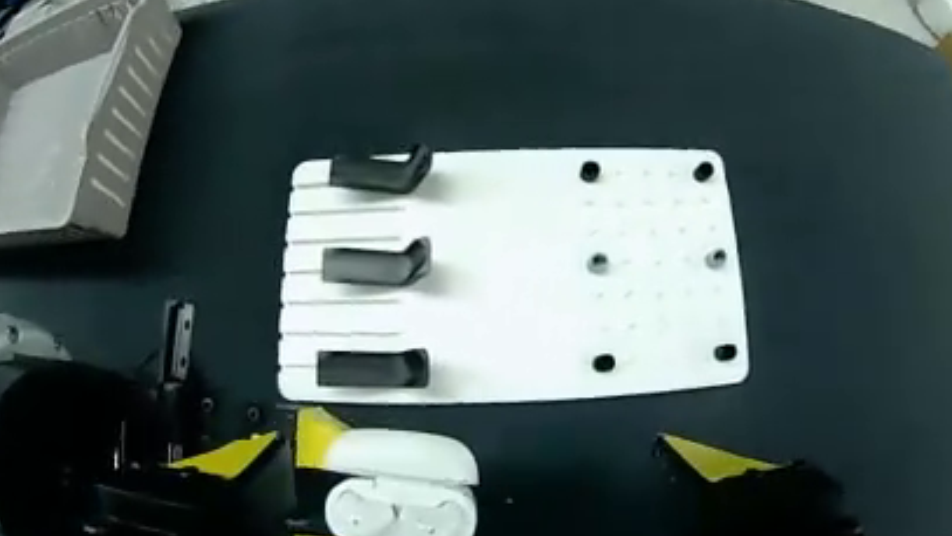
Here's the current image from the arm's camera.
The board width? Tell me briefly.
roughly 15.9 cm

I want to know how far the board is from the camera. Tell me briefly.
Estimated at 29.9 cm.

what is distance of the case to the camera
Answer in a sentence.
It's 14.2 cm away.

